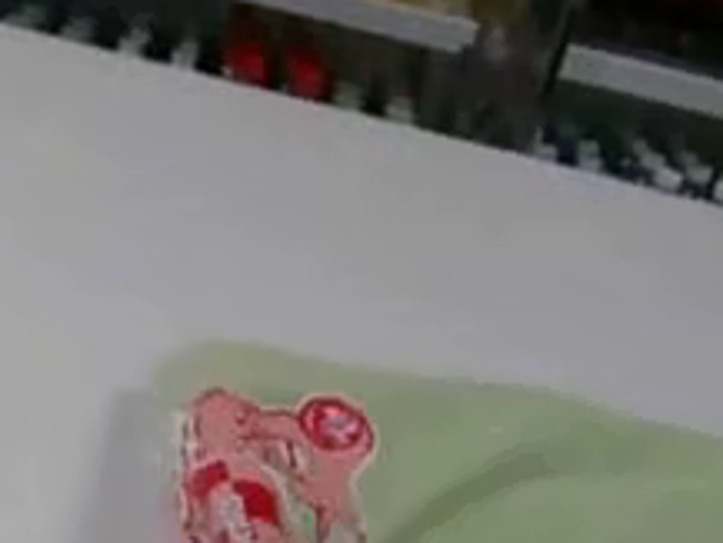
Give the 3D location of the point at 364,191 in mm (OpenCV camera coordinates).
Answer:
(0, -29, 417)

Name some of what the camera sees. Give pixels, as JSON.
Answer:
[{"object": "red-and-white printed graphic", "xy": [271, 474]}]

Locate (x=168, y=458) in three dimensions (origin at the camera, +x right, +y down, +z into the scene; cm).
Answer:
(-4.7, 4.5, 25.9)

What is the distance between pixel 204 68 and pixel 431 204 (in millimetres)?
1006

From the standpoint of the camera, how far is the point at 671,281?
0.407 metres

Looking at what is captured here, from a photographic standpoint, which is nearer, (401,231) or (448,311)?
(448,311)

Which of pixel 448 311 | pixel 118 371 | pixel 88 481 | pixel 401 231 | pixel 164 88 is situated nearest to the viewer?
pixel 88 481

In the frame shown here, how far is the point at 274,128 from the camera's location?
1.503ft

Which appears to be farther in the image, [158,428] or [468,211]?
[468,211]

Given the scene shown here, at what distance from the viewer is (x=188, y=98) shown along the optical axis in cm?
47.2

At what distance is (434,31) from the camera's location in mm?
1354

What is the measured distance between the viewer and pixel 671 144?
1.479 meters

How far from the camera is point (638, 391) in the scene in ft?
1.068

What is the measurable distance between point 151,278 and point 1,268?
43 millimetres

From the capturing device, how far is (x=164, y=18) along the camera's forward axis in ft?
4.832

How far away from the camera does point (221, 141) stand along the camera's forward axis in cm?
43.3

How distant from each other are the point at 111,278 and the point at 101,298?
1.3 cm

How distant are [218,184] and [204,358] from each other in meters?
0.125
